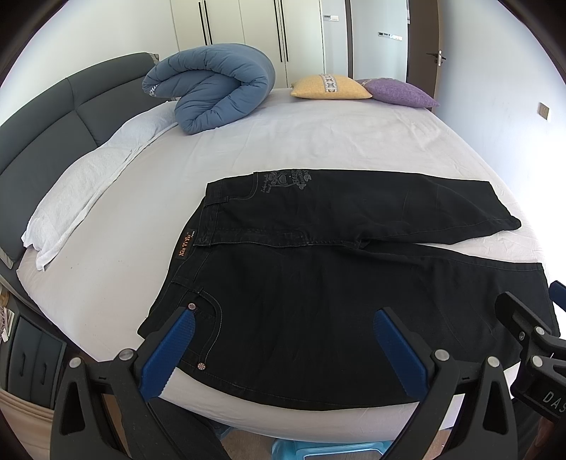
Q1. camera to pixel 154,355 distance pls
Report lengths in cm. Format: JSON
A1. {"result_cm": 6.4}

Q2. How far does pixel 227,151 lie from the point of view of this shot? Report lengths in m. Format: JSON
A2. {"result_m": 0.616}

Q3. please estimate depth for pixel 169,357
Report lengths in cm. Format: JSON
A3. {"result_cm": 7.4}

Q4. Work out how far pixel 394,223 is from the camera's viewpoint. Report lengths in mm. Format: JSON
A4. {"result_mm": 341}

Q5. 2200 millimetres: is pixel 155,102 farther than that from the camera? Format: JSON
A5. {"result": false}

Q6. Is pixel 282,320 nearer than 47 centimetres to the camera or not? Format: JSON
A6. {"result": true}

